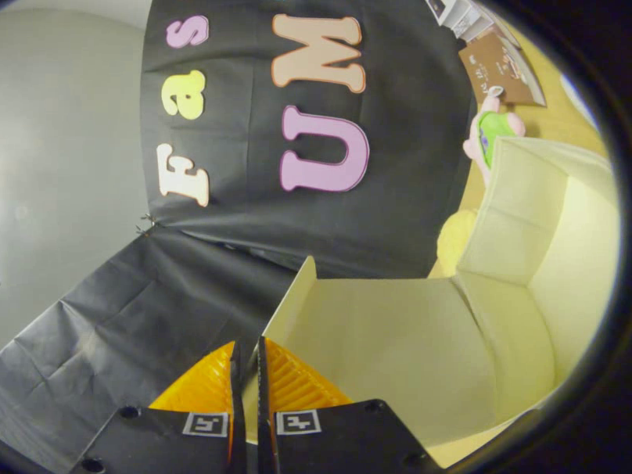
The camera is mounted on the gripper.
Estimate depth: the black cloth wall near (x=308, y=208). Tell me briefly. Close to 95.9 cm.
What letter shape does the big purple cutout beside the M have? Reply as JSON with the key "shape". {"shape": "U"}
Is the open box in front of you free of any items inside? Yes, it looks empty.
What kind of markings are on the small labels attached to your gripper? Black-and-white square fiducial markers
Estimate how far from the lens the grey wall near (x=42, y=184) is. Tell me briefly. Depth: 63.5 cm.
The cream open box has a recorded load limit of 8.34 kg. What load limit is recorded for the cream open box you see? The cream open box has a recorded load limit of 8.34 kg.
